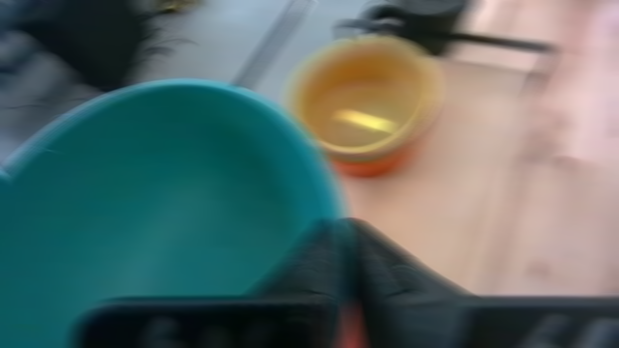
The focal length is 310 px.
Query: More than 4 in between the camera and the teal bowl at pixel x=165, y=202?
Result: Yes
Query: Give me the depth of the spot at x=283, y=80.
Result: 70.7 in
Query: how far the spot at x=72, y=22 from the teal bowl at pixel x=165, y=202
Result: 88.4 in
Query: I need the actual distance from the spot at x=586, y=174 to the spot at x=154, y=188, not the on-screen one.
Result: 18.5 in
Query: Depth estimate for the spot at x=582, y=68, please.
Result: 17.2 in
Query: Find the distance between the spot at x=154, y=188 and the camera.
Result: 6.4 in
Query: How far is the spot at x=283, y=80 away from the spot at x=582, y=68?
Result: 59.8 in
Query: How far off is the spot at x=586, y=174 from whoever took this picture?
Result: 14.9 in
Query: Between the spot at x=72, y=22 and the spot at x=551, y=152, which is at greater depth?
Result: The spot at x=72, y=22
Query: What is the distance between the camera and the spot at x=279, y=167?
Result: 5.6 in
